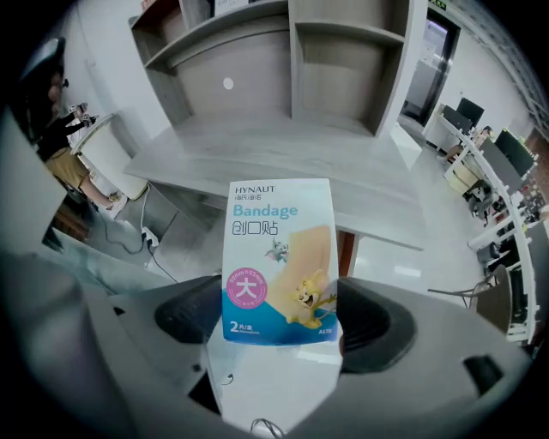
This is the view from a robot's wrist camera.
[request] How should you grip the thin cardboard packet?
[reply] Gently, by its sides, without crushing it.
[request] What's the range from the camera to the surface at <358, 118>?
[reply] 35.7 cm
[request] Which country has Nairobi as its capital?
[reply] Kenya
[request] How far is the desk located at <274, 147> from the surface at <350, 106>?
[reply] 34.0 cm
[request] Looking at this photo, what's the depth of the bandage packet located at <279, 261>?
[reply] 8.4 cm
[request] How far back from the lens is the desk located at <274, 147>?
[reply] 29.4 cm
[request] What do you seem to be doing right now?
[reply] I seem to be holding up a packet of bandages in front of a desk with shelves.
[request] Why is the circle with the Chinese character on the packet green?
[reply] The circle on the packet is actually pink, not green.
